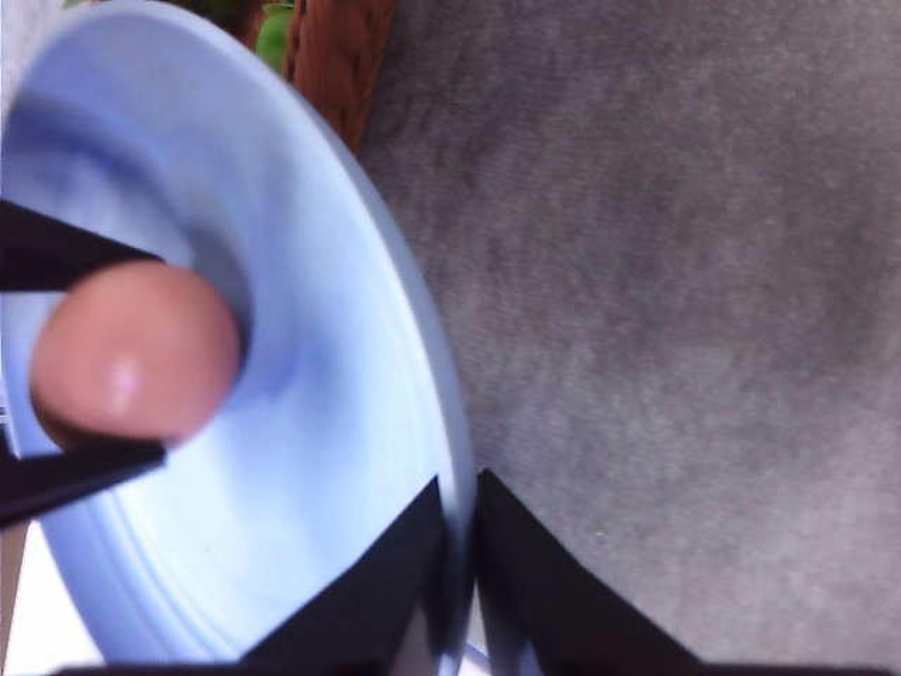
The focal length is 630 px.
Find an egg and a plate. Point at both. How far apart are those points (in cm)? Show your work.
Egg: pixel (135, 359), depth ≈ 14.5 cm
Plate: pixel (151, 134), depth ≈ 16.2 cm
Difference in the image plane ≈ 5.7 cm
Depth difference = 16.2 − 14.5 = 1.7 cm
Straight-line distance = √(difference in the image plane² + depth difference²) = √(5.7² + 1.7²) = 5.9 cm
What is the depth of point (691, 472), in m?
0.198
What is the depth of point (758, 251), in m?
0.188
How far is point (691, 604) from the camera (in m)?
0.197
